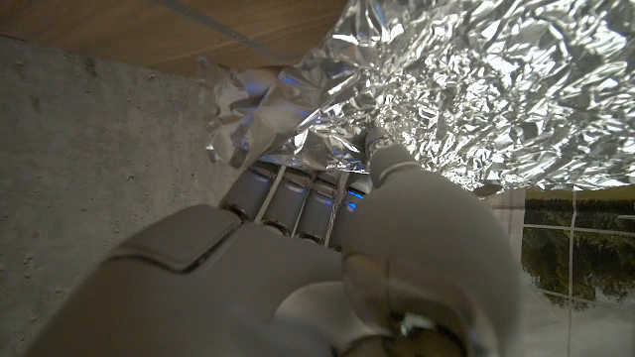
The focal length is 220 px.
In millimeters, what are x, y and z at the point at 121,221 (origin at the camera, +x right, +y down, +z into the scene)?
(-326, 53, 359)

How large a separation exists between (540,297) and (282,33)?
2.233ft

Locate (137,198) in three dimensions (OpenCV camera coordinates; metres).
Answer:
(-0.315, 0.020, 0.377)

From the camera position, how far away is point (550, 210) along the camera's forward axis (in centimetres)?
45.6

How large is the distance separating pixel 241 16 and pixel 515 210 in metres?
0.61

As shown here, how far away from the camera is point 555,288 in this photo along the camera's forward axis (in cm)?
45.9

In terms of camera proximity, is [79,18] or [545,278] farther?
[545,278]

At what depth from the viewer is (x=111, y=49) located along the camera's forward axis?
0.29m

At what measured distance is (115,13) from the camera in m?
0.21

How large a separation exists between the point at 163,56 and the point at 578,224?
79.1cm

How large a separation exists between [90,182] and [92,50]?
168 millimetres

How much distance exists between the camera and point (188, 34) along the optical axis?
25.7cm

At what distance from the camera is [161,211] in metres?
0.41

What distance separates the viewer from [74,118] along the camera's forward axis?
304 millimetres

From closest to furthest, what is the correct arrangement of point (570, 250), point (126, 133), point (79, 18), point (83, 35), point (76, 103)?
point (79, 18) → point (83, 35) → point (76, 103) → point (126, 133) → point (570, 250)

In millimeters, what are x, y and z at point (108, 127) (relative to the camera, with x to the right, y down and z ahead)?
(-326, -83, 337)

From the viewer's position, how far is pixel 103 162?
334 millimetres

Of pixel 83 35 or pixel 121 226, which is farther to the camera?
pixel 121 226

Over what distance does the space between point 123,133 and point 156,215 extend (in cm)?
13.9

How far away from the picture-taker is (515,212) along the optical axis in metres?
0.48

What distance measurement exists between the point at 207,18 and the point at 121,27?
9.8 cm

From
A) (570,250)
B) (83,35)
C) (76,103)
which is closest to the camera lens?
(83,35)
